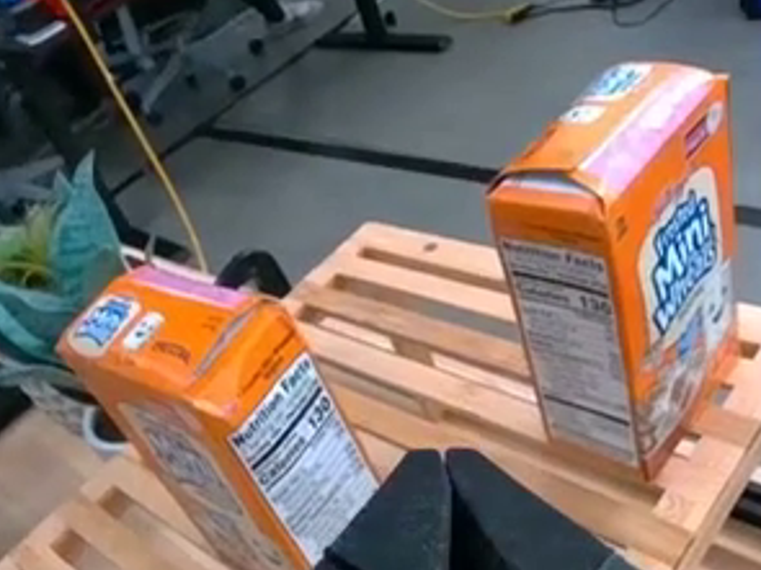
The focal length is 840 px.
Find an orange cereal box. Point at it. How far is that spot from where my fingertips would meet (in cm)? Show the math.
Where the fingertips would meet: pixel (452, 480), depth ≈ 10.9 cm
Orange cereal box: pixel (610, 199), depth ≈ 22.5 cm
Forward = object depth − fingertip depth = 22.5 − 10.9 = 11.6 cm
Right of the fingertips ≈ 5.4 cm
Down from the fingertips ≈ -5.6 cm
Distance = √(forward² + right² + down²) = √(11.6² + 5.4² + (-5.6)²) = 14.0 cm
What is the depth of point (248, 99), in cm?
363.2
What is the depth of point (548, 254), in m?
0.247
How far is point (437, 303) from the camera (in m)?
0.418
